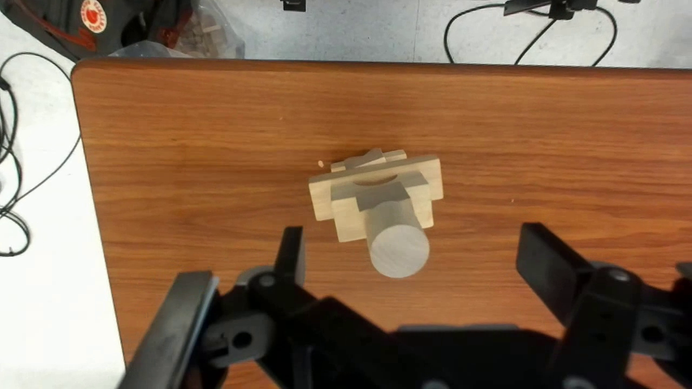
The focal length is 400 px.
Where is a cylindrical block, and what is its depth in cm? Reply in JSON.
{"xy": [397, 239], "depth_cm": 18.6}
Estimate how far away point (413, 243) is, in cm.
18.6
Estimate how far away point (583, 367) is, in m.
0.076
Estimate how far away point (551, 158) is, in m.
0.329
